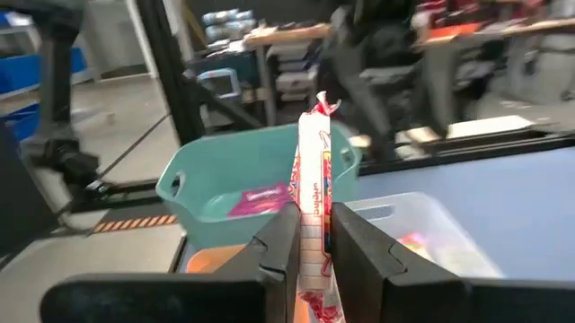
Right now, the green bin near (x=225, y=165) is 43 cm from the gripper tips.
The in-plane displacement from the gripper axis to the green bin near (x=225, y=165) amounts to 13 cm to the left and 13 cm down.
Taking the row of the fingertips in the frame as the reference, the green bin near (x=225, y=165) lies above it.
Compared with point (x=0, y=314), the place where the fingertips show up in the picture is higher.
